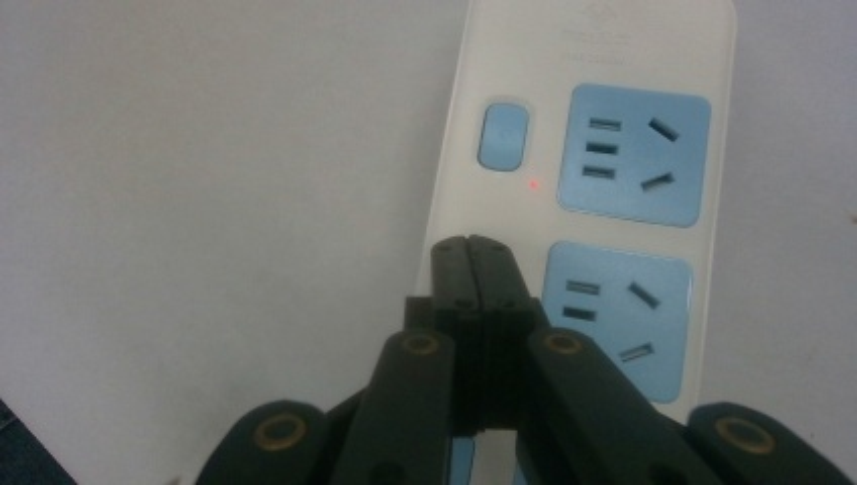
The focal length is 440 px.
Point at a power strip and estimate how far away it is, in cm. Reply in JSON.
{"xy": [607, 203], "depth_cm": 10.9}
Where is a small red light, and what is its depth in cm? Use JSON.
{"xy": [532, 184], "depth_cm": 11.2}
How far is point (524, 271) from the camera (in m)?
0.109
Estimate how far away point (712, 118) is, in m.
0.110
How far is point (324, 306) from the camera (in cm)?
14.2
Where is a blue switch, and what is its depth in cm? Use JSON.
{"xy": [506, 134], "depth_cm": 11.4}
